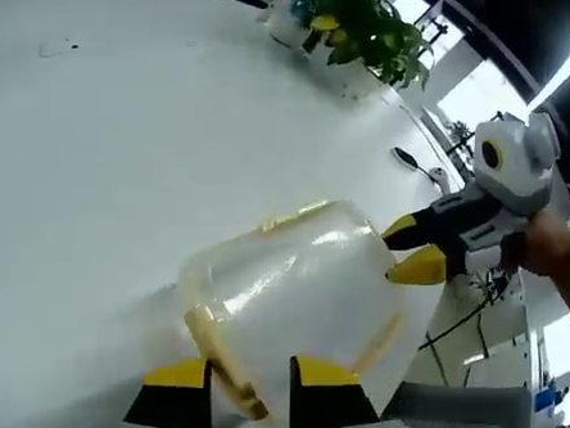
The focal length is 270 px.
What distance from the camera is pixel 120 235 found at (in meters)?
0.180

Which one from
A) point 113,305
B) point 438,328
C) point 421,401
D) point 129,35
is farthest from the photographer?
point 438,328

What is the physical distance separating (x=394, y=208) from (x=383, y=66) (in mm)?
370

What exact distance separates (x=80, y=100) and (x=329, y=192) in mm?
337

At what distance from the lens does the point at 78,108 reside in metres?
0.210

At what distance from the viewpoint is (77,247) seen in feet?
0.504

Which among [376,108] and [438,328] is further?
[438,328]

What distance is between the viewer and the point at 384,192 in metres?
0.496

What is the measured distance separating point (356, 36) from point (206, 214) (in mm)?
570

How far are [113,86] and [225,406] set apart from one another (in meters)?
0.349

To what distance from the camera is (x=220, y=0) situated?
729 millimetres

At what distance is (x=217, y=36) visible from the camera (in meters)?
0.492

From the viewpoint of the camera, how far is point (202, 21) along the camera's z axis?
51.2 centimetres

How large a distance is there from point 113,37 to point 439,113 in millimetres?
4944

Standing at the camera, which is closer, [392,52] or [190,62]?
[190,62]

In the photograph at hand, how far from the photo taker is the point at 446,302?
7.631ft

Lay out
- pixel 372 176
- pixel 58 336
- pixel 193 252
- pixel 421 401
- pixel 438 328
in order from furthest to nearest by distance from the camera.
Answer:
pixel 438 328
pixel 372 176
pixel 421 401
pixel 193 252
pixel 58 336

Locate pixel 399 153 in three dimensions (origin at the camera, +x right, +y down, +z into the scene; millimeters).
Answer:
(318, -168, 691)

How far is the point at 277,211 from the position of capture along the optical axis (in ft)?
0.965

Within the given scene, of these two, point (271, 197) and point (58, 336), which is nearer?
point (58, 336)

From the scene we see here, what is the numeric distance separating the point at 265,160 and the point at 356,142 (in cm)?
29.2

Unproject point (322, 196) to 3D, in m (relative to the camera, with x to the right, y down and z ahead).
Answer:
(0.050, -0.024, 0.361)

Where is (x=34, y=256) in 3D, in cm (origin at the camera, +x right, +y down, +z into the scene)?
(-17.4, 2.6, 12.8)
